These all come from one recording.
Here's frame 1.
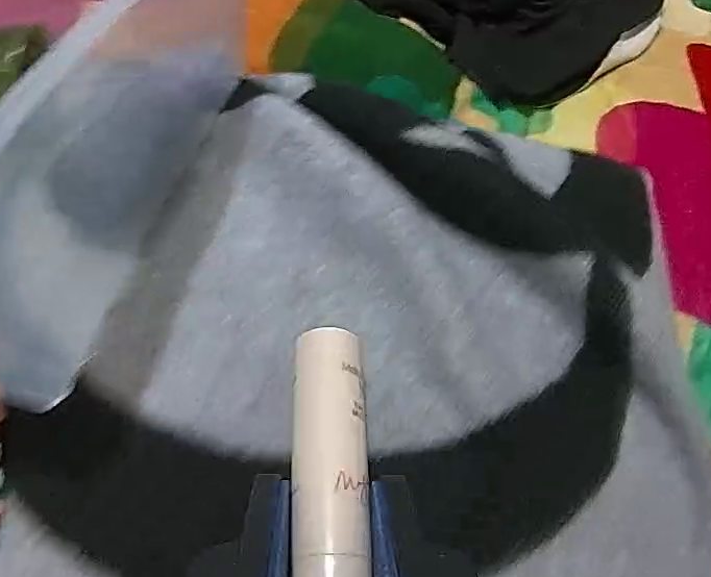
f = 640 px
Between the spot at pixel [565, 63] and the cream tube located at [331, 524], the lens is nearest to the cream tube located at [331, 524].
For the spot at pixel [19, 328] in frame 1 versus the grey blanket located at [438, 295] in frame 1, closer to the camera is the spot at pixel [19, 328] in frame 1.
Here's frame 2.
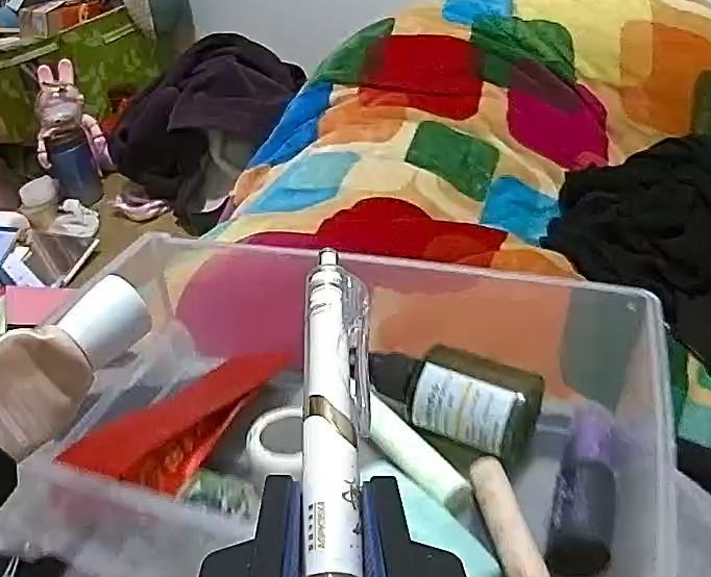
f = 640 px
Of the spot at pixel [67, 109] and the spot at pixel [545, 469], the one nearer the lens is the spot at pixel [545, 469].
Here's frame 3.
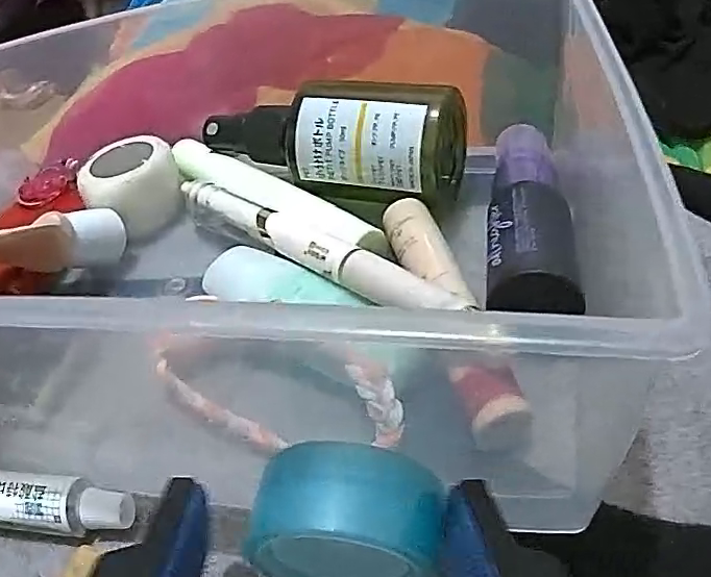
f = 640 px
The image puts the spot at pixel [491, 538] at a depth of 0.10 m.
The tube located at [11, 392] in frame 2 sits 0.16 m from the camera.
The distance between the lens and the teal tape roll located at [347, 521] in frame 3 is 0.11 m.
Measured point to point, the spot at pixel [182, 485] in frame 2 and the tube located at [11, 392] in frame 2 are 0.11 m apart.
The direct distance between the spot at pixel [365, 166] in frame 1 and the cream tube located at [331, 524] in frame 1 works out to 0.10 m.
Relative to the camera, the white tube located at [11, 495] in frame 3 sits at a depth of 0.14 m.
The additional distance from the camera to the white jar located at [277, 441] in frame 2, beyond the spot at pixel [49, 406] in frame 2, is 0.12 m.
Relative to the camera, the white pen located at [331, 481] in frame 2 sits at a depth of 0.11 m.
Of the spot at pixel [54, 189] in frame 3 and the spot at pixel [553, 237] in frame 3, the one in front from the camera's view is the spot at pixel [553, 237] in frame 3.
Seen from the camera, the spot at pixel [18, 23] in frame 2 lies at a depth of 1.56 m.
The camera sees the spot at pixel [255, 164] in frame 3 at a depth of 0.23 m.
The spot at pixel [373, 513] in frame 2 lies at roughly 0.11 m from the camera.
